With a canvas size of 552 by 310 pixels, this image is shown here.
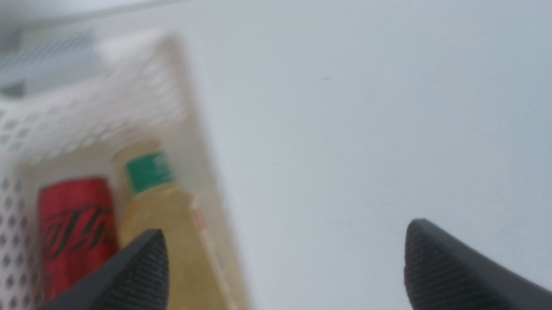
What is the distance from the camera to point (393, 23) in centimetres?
42.7

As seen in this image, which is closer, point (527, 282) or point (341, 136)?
point (527, 282)

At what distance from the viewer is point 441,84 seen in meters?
0.409

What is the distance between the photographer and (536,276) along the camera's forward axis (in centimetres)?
36.0

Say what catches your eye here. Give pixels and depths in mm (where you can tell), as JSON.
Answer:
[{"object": "red soda can", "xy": [73, 228], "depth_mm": 278}, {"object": "yellow tea bottle", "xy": [168, 228]}]

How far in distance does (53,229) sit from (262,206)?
17.0 centimetres

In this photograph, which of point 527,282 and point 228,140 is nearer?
point 527,282

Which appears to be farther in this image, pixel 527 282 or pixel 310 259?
pixel 310 259

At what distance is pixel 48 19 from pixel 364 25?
0.325m

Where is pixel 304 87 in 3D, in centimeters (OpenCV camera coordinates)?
(2.5, -7.2, 40.4)

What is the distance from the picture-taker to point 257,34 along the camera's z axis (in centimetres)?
41.8

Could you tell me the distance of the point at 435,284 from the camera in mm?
100

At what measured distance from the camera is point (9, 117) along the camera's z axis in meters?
0.270

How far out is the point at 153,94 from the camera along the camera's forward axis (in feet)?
1.002

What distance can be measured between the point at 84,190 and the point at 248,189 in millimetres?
140

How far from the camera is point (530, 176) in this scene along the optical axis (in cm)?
38.6

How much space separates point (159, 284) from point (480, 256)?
8.4cm

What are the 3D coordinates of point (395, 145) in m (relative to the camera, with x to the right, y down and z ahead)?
(0.114, -0.011, 0.389)
